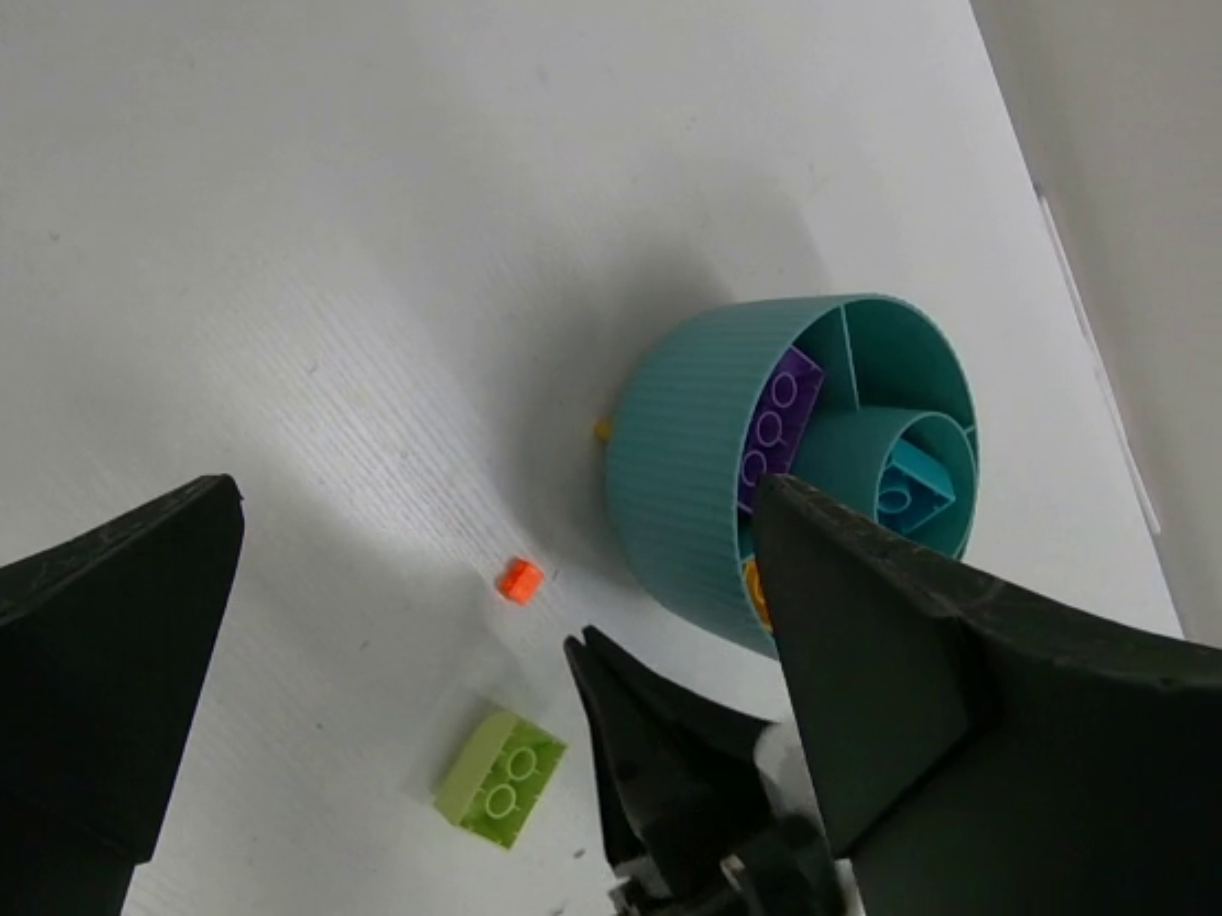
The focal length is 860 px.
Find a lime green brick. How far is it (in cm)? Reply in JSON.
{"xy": [489, 793], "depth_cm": 33.3}
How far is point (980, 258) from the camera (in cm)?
52.8
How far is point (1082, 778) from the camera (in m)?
0.062
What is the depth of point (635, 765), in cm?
25.1
